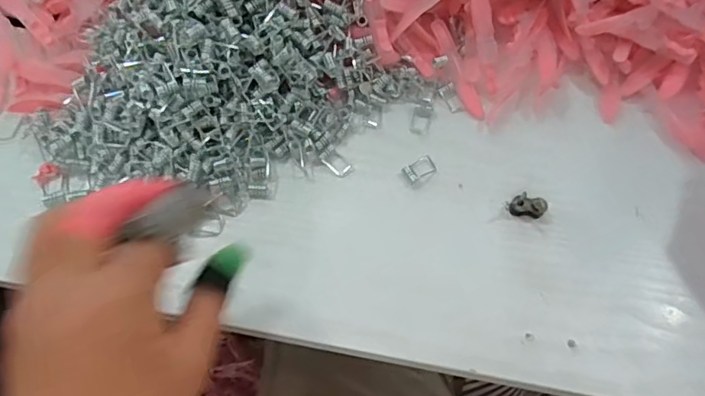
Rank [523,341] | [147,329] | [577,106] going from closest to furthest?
[147,329] → [523,341] → [577,106]

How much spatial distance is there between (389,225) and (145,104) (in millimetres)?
177

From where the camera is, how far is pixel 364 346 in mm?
324

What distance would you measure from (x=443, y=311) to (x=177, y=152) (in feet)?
0.662

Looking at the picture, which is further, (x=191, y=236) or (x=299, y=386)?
(x=299, y=386)

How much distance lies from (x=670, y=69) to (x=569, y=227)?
15.1 centimetres

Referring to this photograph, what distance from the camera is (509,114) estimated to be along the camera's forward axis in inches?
15.16

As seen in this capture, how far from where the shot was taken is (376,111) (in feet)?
1.293

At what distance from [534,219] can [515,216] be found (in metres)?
0.013

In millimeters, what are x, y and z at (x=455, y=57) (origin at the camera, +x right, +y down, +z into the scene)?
(77, -104, 395)

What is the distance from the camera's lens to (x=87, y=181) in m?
0.382

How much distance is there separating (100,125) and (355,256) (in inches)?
7.55

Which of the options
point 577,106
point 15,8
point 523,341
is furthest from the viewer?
point 15,8

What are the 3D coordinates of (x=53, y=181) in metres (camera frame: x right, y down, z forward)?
(-0.197, -0.011, 0.384)

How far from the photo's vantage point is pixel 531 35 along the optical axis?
392mm

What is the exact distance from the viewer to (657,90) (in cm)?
37.7

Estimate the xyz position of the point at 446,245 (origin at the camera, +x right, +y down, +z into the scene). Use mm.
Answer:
(62, 31, 348)

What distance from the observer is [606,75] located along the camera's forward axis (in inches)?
15.14

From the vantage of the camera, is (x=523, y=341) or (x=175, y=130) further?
(x=175, y=130)

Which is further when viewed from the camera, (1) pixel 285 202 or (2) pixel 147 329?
(1) pixel 285 202

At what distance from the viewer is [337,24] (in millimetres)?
385

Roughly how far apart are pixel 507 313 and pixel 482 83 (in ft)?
0.552

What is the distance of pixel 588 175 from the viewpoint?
363 mm
